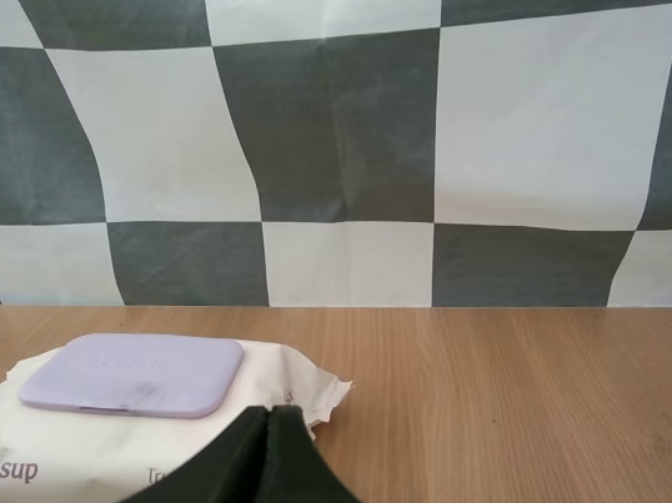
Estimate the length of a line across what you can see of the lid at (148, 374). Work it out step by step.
Physical size ≈ 10.7 cm
Endpoints: (40, 368), (232, 380)
Size in the image = sqrt((232 - 40)^2 + (380 - 368)^2) = 192 px
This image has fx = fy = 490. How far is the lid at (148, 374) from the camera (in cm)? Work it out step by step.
Distance from the camera = focal length * physical size / size in the image = 490 * 10.7 / 192 = 27.3 cm
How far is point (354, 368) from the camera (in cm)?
38.0
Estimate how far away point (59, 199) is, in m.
0.456
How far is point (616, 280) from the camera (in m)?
0.417
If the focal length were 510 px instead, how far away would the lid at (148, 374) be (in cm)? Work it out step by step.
Distance from the camera = focal length * physical size / size in the image = 510 * 10.7 / 192 = 28.4 cm
